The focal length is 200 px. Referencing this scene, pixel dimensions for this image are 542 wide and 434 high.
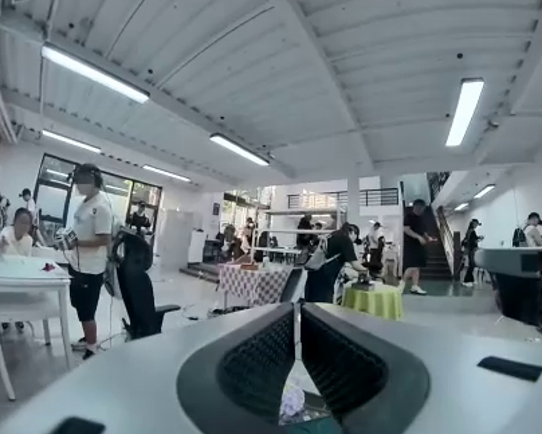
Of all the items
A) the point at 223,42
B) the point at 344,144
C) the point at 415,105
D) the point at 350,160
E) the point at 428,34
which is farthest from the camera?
the point at 350,160

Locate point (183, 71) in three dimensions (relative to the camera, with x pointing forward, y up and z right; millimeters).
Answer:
(1868, 1564, -1015)

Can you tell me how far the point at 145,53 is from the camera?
1.568 m

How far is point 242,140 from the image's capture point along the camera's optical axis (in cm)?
341.0

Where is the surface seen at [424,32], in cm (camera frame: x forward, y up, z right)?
(97.3, 150.1, 119.8)

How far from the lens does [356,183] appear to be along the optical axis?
3869 mm

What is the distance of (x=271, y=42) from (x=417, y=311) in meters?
4.282

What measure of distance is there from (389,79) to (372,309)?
7.824ft

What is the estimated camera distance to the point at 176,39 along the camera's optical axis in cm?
143.7

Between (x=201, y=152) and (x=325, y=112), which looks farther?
(x=201, y=152)

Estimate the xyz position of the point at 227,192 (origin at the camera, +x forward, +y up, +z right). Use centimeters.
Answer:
(535.1, 63.3, -116.3)

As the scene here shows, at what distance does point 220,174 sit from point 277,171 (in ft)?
4.919

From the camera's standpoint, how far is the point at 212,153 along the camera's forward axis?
4089 millimetres

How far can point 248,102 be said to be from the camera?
7.831 ft

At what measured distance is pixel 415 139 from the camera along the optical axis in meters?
2.569

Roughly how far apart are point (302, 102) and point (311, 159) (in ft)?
5.722

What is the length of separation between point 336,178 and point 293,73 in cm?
269.5

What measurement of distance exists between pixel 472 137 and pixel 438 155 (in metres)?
0.793

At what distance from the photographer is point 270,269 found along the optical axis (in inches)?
114.33

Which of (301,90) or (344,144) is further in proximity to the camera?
(344,144)

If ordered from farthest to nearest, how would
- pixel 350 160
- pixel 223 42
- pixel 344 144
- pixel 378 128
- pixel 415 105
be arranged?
pixel 350 160, pixel 344 144, pixel 378 128, pixel 415 105, pixel 223 42

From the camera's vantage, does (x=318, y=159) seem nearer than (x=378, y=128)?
No

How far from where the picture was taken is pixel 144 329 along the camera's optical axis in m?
0.850
